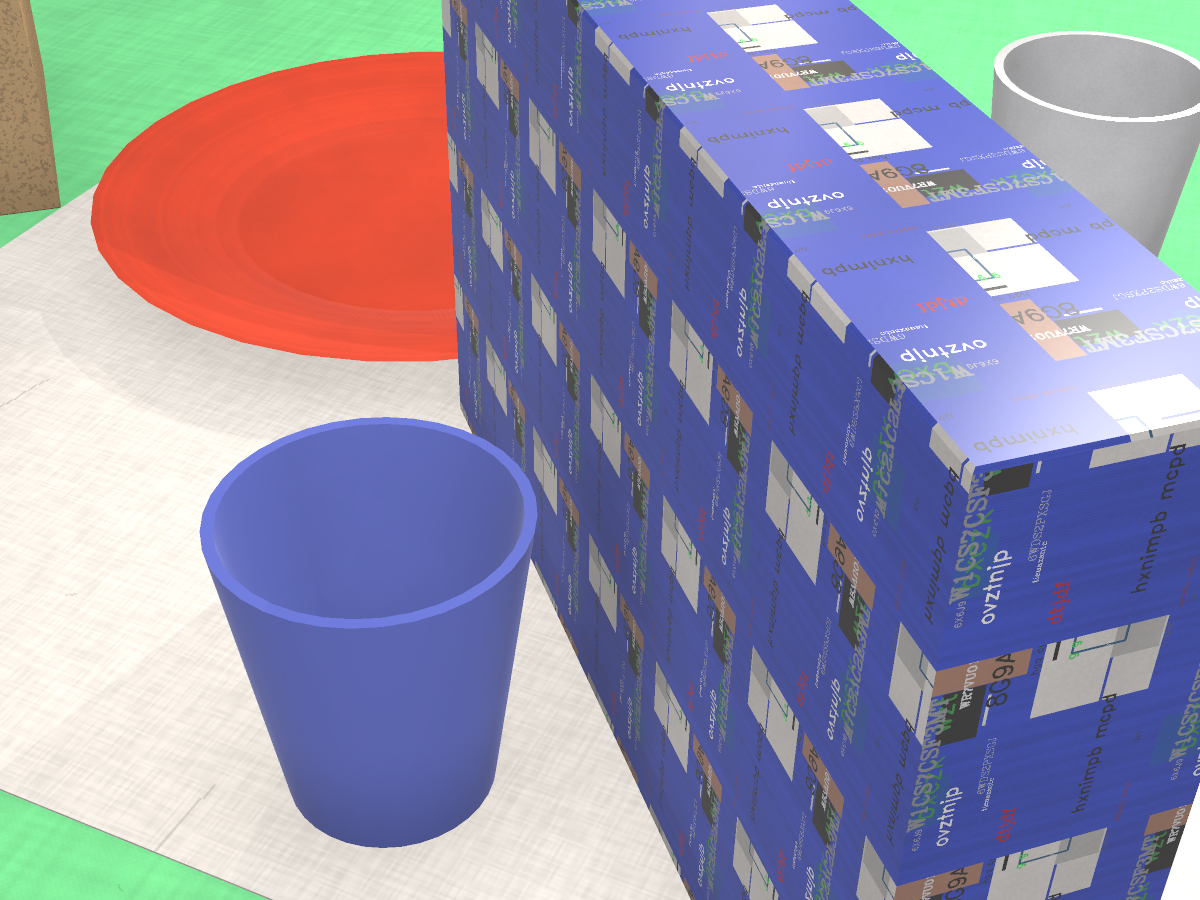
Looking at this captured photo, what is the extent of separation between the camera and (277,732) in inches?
15.83

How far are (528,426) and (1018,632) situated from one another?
24.5 cm

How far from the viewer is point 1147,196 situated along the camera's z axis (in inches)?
21.05

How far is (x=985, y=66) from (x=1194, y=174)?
0.133m

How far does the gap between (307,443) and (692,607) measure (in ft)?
0.373

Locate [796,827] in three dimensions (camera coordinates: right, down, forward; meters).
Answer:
(0.038, 0.074, 0.324)

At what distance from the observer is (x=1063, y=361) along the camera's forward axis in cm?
25.1

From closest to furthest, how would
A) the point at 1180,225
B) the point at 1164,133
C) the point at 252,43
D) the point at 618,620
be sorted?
the point at 618,620
the point at 1164,133
the point at 1180,225
the point at 252,43

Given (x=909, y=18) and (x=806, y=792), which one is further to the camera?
(x=909, y=18)

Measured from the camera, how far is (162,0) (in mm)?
868

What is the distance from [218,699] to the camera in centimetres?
46.0

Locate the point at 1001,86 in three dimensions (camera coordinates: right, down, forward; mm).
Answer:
(130, -118, 538)

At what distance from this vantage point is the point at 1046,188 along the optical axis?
29.5 centimetres

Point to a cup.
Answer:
[377,547]

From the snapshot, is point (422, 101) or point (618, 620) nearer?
point (618, 620)

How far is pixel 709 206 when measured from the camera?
0.307m

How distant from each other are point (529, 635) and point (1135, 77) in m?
0.287

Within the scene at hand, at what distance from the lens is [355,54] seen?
2.675ft
